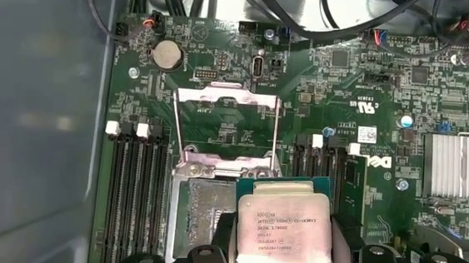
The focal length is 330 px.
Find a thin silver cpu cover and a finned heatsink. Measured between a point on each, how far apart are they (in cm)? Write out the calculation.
Thin silver cpu cover: pixel (284, 229), depth ≈ 15.3 cm
Finned heatsink: pixel (460, 165), depth ≈ 21.7 cm
Difference across the image ≈ 12.2 cm
Depth difference = 21.7 - 15.3 = 6.4 cm
Total distance = √(difference across the image² + depth difference²) = √(12.2² + 6.4²) = 13.8 cm
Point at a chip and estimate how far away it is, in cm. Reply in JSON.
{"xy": [339, 57], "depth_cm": 23.7}
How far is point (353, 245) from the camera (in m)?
0.123
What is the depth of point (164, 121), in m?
0.232
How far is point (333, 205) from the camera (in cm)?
22.8
